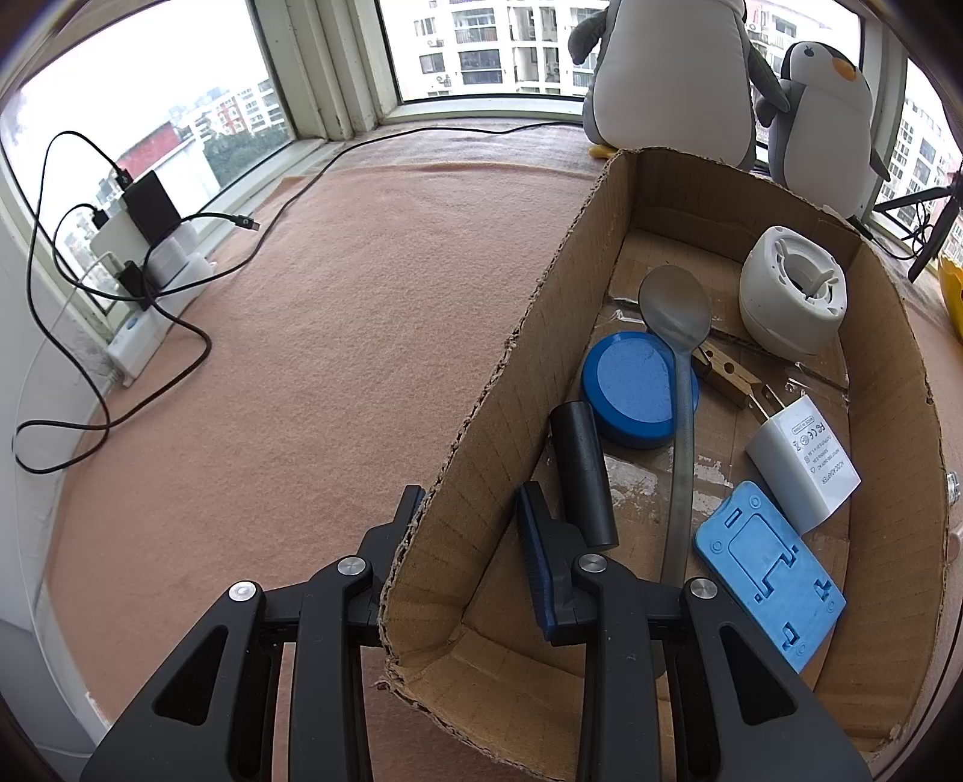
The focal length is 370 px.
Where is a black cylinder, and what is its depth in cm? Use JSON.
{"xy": [582, 473], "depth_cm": 11.6}
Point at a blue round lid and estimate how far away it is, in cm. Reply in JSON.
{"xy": [632, 388], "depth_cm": 13.2}
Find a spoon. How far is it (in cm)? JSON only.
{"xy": [678, 337], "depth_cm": 13.7}
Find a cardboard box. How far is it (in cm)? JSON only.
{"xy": [512, 385], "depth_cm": 9.7}
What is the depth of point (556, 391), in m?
0.135
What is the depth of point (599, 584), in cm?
7.1
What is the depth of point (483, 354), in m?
0.172
